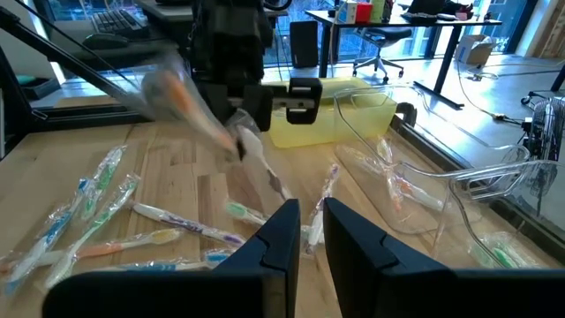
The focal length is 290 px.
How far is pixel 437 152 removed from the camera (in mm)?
505

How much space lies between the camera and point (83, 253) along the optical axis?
0.319 metres

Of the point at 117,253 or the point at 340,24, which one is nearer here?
the point at 117,253

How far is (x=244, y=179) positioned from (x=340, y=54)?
140.79 inches

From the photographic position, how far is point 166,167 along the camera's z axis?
47.2 cm

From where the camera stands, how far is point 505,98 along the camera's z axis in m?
2.997

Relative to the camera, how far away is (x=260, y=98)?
286mm

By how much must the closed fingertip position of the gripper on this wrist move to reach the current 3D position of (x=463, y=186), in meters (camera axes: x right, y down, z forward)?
(0.182, 0.013, 0.202)

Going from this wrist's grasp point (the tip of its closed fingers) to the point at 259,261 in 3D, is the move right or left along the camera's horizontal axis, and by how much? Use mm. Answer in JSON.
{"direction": "left", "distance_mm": 17}

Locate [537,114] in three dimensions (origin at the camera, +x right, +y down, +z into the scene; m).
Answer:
(1.372, -0.243, 1.561)

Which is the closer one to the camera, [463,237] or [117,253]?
[117,253]

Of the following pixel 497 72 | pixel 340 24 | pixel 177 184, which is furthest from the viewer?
pixel 497 72

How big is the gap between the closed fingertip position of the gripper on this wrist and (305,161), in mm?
390

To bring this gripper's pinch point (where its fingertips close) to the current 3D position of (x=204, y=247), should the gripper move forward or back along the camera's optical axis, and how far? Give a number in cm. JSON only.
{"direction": "forward", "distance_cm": 22.9}

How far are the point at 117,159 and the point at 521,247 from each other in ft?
1.965

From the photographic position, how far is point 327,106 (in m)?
0.692

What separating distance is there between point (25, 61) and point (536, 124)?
4231mm

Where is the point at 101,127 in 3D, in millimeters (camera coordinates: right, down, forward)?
(-381, -63, 578)

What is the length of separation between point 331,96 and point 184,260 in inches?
19.96

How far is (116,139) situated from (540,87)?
431.2 centimetres

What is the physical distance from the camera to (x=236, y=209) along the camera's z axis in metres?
0.380

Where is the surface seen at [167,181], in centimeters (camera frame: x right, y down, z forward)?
(-18.7, 3.6, 44.1)

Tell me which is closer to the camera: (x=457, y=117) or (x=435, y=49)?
(x=457, y=117)

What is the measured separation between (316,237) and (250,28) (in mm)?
238

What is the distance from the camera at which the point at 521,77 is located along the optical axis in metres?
3.582

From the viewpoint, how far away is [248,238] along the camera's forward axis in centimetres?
35.2

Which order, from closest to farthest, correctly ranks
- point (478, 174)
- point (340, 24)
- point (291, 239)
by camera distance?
1. point (291, 239)
2. point (478, 174)
3. point (340, 24)
